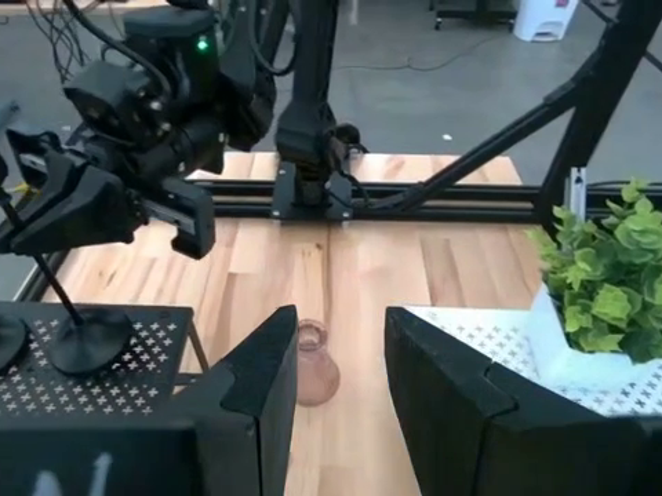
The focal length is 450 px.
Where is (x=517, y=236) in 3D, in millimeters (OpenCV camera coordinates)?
(285, -18, 701)

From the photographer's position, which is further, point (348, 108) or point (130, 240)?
point (348, 108)

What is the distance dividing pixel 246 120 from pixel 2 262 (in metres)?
1.91

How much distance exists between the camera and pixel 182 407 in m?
0.06

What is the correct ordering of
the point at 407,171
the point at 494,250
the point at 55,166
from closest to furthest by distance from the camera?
the point at 55,166
the point at 494,250
the point at 407,171

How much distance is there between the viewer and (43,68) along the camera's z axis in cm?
294.3

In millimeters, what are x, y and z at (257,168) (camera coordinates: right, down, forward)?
(-133, -141, 792)

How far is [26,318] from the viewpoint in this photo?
0.40m

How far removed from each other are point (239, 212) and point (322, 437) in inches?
14.95

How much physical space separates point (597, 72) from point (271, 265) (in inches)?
18.81

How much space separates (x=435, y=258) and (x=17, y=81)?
10.710 feet

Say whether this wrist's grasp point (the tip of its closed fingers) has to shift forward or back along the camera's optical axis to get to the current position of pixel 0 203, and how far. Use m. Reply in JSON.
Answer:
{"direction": "forward", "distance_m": 0.147}

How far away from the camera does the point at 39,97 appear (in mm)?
2672

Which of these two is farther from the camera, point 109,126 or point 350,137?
point 350,137

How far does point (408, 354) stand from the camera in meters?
0.09

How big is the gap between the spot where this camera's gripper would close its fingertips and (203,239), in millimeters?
231

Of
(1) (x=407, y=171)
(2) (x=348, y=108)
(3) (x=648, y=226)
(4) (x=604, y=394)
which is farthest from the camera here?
(2) (x=348, y=108)

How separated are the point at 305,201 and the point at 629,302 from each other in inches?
18.93

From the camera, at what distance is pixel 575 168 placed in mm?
644

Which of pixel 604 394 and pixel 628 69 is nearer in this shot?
pixel 604 394

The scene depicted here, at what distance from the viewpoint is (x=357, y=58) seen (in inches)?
127.52

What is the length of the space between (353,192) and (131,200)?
454 millimetres

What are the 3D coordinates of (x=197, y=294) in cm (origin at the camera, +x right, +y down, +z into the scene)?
(-18.4, 6.4, 60.3)

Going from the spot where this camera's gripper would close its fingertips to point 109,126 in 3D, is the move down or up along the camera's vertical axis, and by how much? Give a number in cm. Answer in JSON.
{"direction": "up", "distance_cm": 10.8}

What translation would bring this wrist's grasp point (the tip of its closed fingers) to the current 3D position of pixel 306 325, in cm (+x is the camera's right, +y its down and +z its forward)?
(-2.9, 6.1, 35.5)

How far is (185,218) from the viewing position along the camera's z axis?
0.31 metres

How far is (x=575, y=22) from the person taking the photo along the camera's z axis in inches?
149.20
